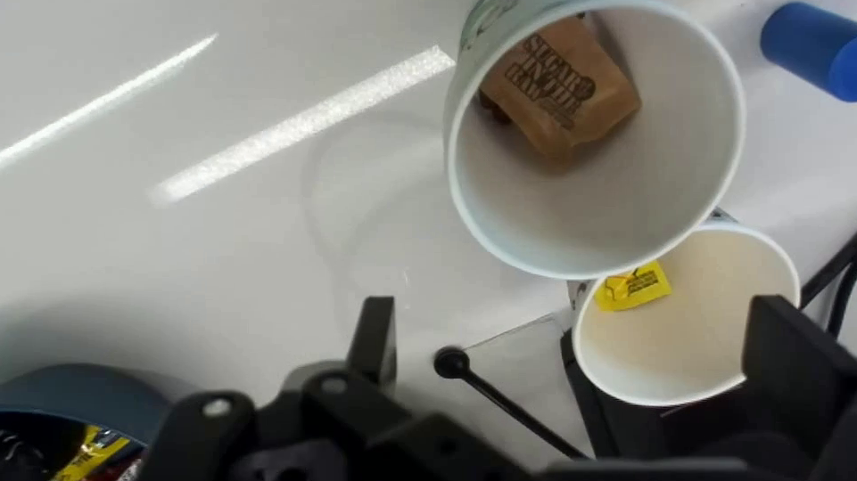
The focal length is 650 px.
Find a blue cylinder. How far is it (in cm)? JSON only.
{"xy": [827, 52], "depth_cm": 26.5}
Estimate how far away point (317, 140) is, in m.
0.33
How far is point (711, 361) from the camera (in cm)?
28.4
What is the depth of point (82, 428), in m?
0.38
